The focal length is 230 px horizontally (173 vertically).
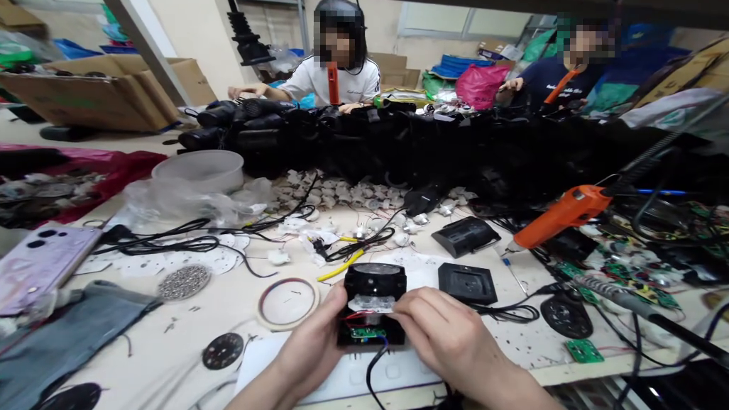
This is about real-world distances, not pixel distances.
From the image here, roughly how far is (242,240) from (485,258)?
475 mm

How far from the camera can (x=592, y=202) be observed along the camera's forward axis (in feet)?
0.81

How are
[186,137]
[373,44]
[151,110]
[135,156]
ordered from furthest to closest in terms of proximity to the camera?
[373,44]
[151,110]
[186,137]
[135,156]

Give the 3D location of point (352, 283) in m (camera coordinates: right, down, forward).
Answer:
(-0.014, 0.120, 0.277)

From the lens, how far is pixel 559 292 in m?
0.40

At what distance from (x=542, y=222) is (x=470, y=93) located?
7.735 feet

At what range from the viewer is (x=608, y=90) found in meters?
1.95

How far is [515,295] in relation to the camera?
398mm

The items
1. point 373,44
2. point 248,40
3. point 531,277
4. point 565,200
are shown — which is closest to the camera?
point 248,40

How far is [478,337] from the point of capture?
0.21 meters

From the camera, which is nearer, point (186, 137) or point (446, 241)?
point (446, 241)

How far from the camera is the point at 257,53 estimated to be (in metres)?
0.17

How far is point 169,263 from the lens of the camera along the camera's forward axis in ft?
1.37

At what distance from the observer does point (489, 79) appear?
1851 millimetres

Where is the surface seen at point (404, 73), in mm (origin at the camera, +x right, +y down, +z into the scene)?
(468, -2041, 2421)

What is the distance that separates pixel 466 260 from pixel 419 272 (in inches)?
4.05

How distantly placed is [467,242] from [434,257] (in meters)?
0.07

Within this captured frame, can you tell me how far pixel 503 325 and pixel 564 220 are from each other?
235mm

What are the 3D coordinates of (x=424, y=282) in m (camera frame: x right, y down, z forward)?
(0.104, 0.176, 0.403)

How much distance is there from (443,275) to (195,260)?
17.00 inches

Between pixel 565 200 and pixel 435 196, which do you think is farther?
pixel 435 196

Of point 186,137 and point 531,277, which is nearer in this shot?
point 531,277

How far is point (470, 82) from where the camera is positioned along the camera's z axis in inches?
75.78
